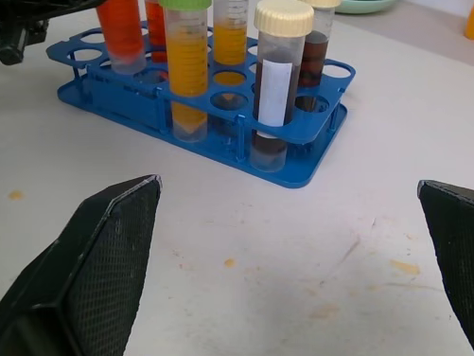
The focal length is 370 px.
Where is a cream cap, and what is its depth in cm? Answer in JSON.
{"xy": [281, 16], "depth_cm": 20.5}
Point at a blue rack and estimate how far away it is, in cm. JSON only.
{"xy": [133, 100], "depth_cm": 29.1}
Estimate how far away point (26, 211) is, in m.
0.235
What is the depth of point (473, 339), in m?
0.076
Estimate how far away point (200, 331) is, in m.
0.188
